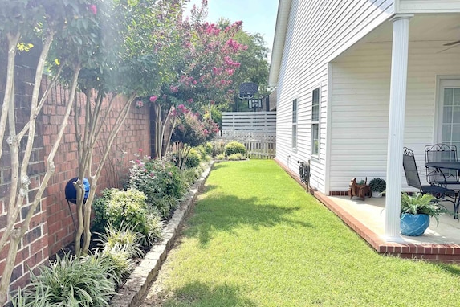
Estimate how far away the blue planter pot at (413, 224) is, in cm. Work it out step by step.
Opposite edges: (400, 224), (429, 224)
Physical size ~ 35.9 cm
Size in the image = 429 - 400 = 29 px
Focal length ~ 350 px
Depth = focal length * physical size / size in the image = 350 * 35.9 / 29 = 433.3 cm
